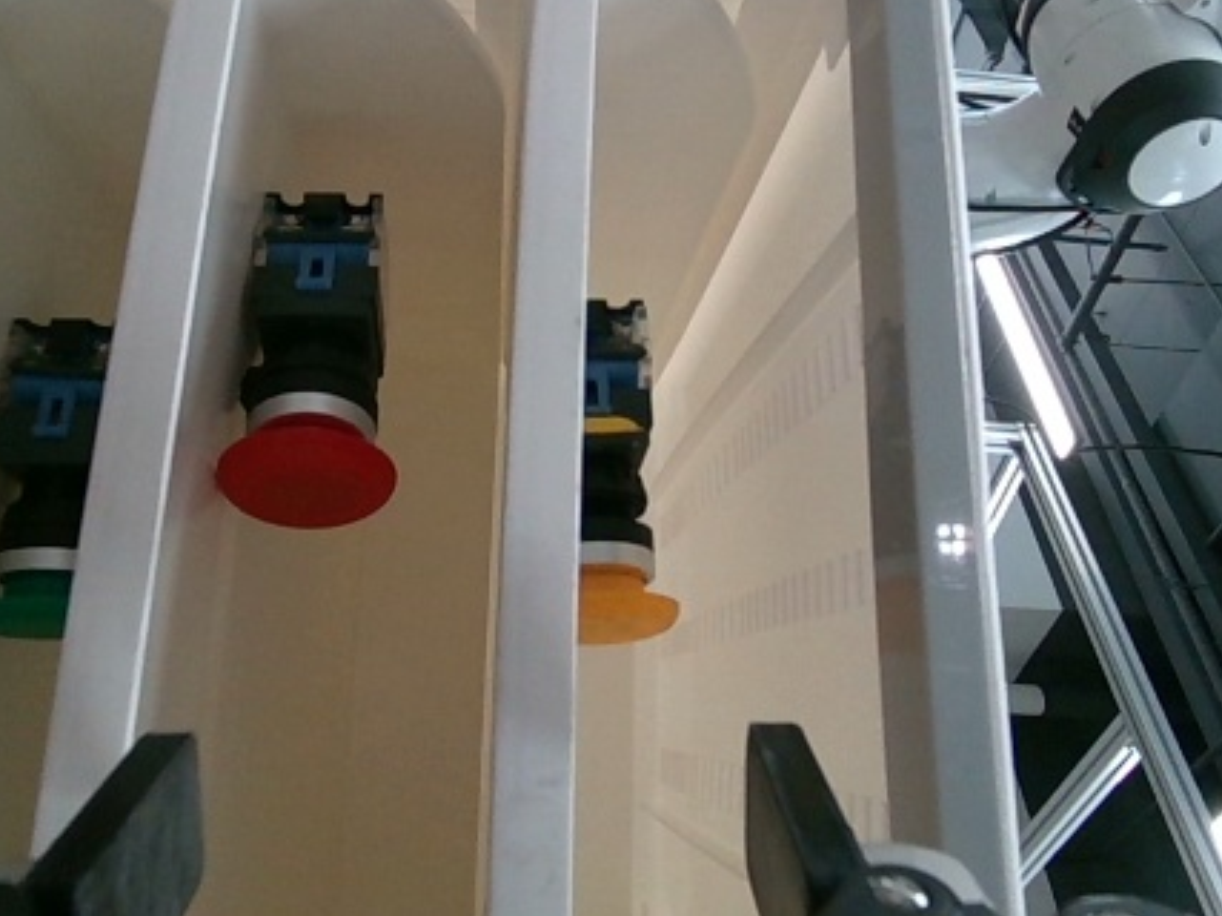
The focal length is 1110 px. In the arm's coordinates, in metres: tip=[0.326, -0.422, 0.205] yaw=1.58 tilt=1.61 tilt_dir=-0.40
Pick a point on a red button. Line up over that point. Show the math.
Red button: pixel (307, 422)
Going straight down, the gripper lands at: (477, 766)
Error right in the image ≈ 0.002 m
Error up in the image ≈ -0.087 m (measured in the arm's xy plane; from this camera angle, the point appears above the landing spot)
Image right, in the arm's axes = (cos(yaw), sin(yaw)) = (cos(1.58), sin(1.58)) = (-0.009, 1.000)
Image up, in the arm's axes = (-sin(yaw), cos(yaw)) = (-1.000, -0.009)
Move = error right × image right + error up × image up = 0.002 × (-0.009, 1.000) + (-0.087) × (-1.000, -0.009) = (0.087, 0.003) m
Goal = tip + move = (0.326, -0.422) + (0.087, 0.003) = (0.413, -0.419) m
Length of the move = √(0.087² + 0.003²) = 0.087 m
Lined up before moving (within 0.02 m)? 0.087 ≥ 0.02, so no
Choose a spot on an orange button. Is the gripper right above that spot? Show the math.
Orange button: pixel (619, 510)
Going straight down, the gripper lands at: (477, 766)
Error right in the image ≈ -0.018 m (measured in the arm's xy plane; from this camera angle, the point appears right of the landing spot)
Error up in the image ≈ -0.088 m (measured in the arm's xy plane; from this camera angle, the point appears above the landing spot)
Image right, in the arm's axes = (cos(yaw), sin(yaw)) = (cos(1.58), sin(1.58)) = (-0.009, 1.000)
Image up, in the arm's axes = (-sin(yaw), cos(yaw)) = (-1.000, -0.009)
Move = error right × image right + error up × image up = -0.018 × (-0.009, 1.000) + (-0.088) × (-1.000, -0.009) = (0.088, -0.017) m
Goal = tip + move = (0.326, -0.422) + (0.088, -0.017) = (0.414, -0.439) m
Length of the move = √(0.088² + (-0.017)²) = 0.090 m
Lined up (within 0.02 m)? 0.090 ≥ 0.02, so no
